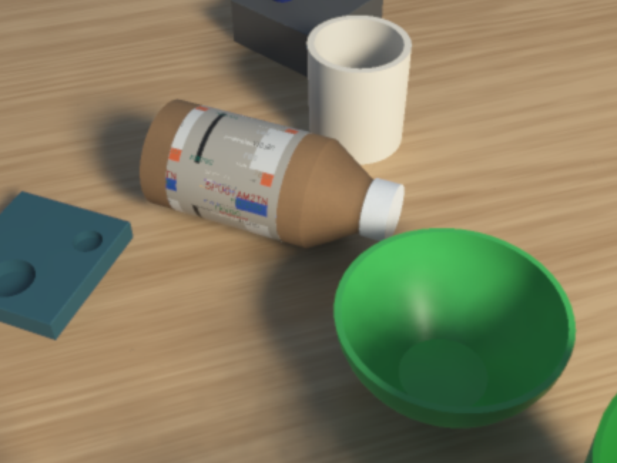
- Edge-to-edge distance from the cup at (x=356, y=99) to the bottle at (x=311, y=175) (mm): 29
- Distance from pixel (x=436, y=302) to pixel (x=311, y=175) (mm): 84
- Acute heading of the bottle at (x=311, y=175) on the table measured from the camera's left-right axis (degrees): 22
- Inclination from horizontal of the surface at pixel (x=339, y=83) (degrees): 89
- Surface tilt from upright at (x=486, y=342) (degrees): 46
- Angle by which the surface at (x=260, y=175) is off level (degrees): 45
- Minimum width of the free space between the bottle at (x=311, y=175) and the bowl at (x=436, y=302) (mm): 21
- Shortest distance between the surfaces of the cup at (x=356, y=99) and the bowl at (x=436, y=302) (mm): 102
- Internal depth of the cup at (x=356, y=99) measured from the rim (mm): 62
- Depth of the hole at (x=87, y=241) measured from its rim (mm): 5
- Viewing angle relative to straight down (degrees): 45
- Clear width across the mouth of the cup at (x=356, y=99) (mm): 49
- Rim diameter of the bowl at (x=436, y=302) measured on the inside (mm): 95
